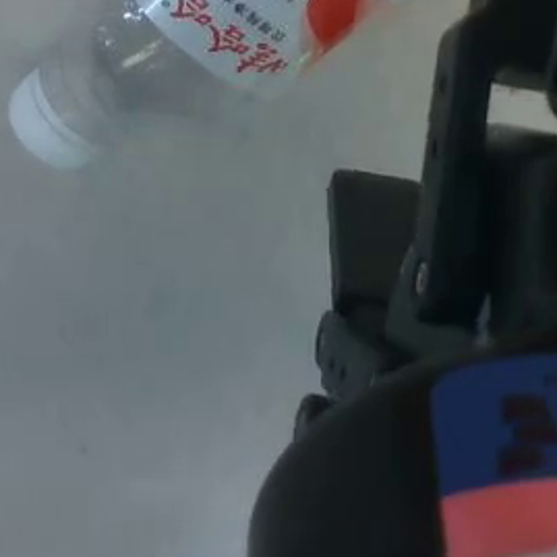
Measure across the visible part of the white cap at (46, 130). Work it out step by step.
Real size ≈ 2.9 cm
Edges: (16, 90), (77, 169)
Size in the image = √((77 − 16)² + (169 − 90)²) = 100 px
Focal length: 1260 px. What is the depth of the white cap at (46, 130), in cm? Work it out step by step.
Distance from the camera = focal length × real size / size in the image = 1260 × 2.9 / 100 = 36.5 cm
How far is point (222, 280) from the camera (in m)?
0.471
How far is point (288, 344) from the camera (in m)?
0.496
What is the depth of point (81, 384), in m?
0.510
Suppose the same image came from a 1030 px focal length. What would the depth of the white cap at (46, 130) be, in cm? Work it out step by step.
Distance from the camera = focal length × real size / size in the image = 1030 × 2.9 / 100 = 29.9 cm
